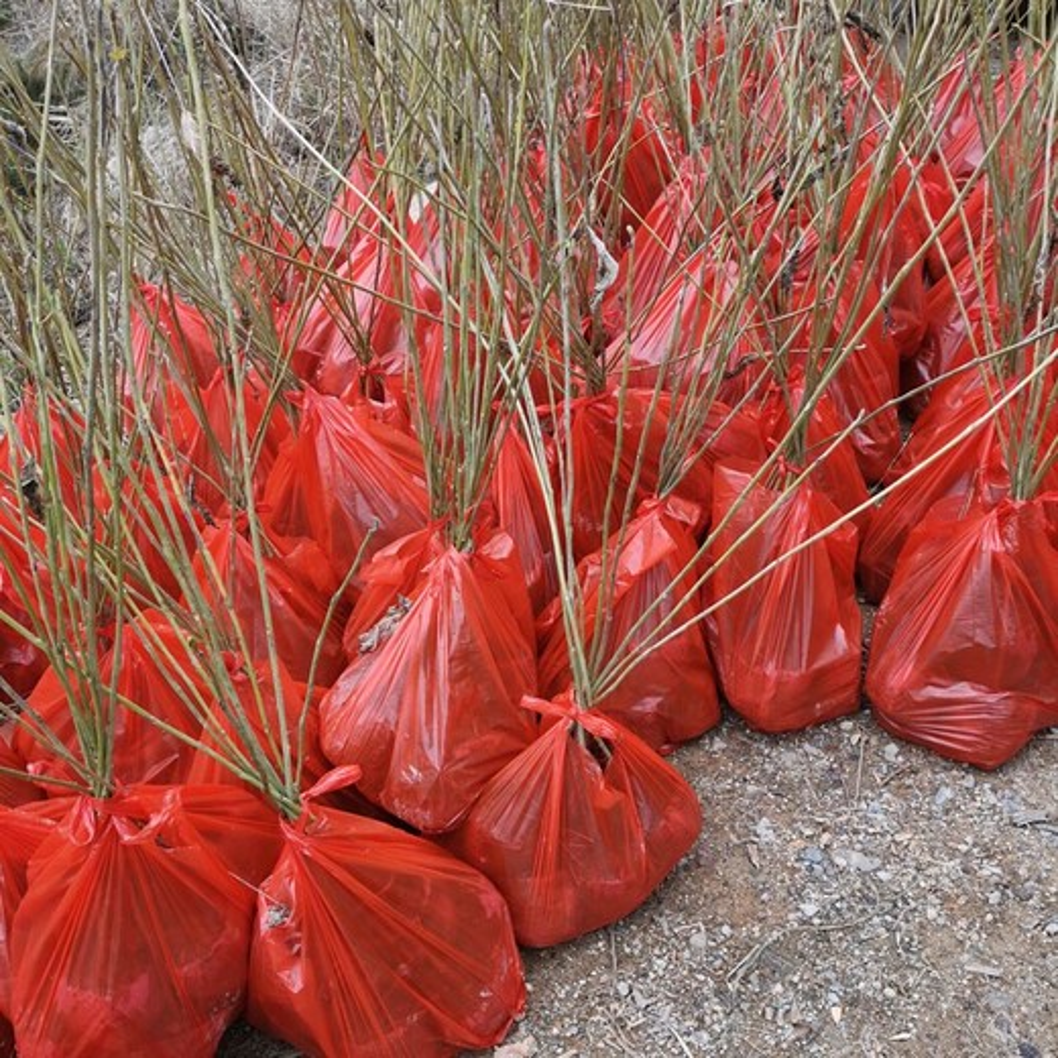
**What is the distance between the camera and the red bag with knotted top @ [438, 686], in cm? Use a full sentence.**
The red bag with knotted top @ [438, 686] appears at a camera distance of 188.7cm.

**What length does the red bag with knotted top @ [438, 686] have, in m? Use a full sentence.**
Along its longest axis, the red bag with knotted top @ [438, 686] measures 0.330m.

